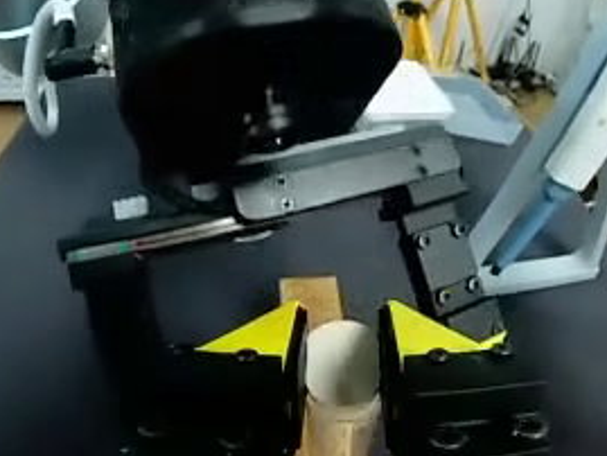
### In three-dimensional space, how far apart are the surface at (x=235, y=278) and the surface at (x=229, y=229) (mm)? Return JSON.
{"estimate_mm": 262}

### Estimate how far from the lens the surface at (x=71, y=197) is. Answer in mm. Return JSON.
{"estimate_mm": 457}

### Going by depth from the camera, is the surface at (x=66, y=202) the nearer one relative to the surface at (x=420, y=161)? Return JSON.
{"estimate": false}

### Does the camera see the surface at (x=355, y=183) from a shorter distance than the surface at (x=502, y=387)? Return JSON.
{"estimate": false}

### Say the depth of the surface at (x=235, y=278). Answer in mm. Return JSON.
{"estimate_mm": 404}

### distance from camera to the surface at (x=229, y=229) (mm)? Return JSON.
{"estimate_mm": 148}

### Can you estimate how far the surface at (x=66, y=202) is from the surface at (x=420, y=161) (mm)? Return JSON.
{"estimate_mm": 417}

